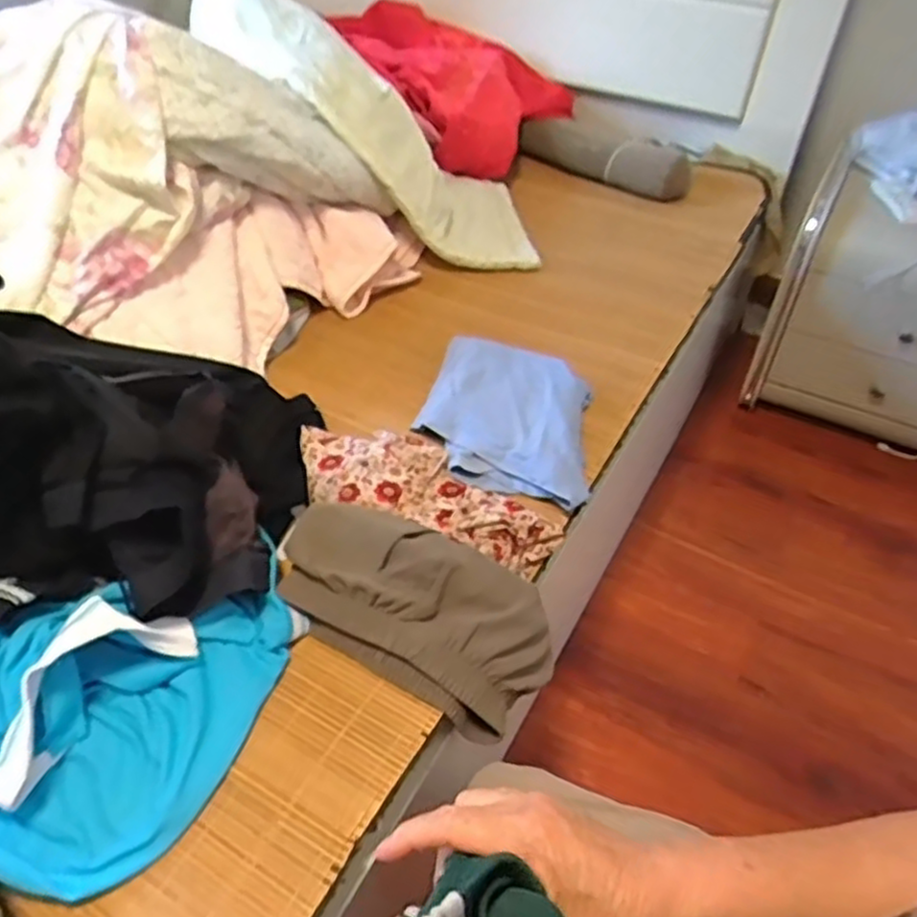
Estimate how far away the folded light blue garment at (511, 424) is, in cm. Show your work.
Opposite edges: (412, 426), (585, 474)
Real size ≈ 24.4 cm
Size in the image = √((585 - 412)² + (474 - 426)²) = 180 px
Focal length ≈ 740 px
Distance = focal length × real size / size in the image = 740 × 24.4 / 180 = 100.3 cm
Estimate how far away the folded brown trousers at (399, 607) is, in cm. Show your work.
Opposite edges: (296, 520), (544, 686)
Real size ≈ 32.2 cm
Size in the image = √((544 - 296)² + (686 - 520)²) = 298 px
Distance = focal length × real size / size in the image = 740 × 32.2 / 298 = 80.0 cm
